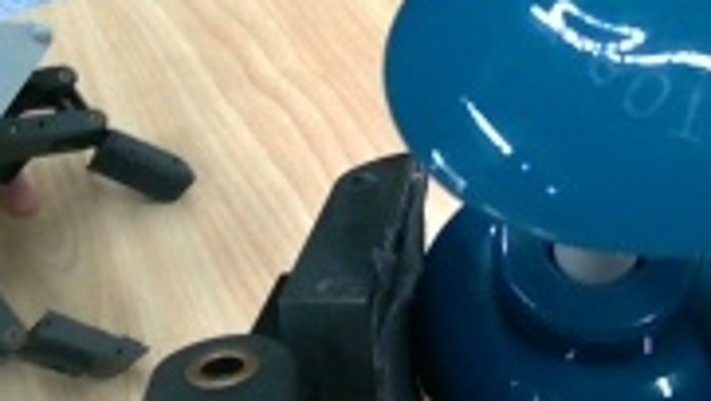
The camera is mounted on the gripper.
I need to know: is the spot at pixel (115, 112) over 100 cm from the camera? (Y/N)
N

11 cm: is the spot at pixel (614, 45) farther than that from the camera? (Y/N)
N

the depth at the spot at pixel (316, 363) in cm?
Somewhere near 7.5 cm.

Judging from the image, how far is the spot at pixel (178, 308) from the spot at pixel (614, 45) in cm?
approx 33.5 cm

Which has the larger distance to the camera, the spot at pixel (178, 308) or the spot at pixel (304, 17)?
The spot at pixel (304, 17) is the farther one.

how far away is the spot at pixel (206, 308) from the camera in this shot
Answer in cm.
Around 37.1 cm.

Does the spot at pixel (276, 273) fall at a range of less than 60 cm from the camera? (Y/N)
Y

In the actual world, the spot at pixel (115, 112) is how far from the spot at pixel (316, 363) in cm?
They're about 39.5 cm apart.

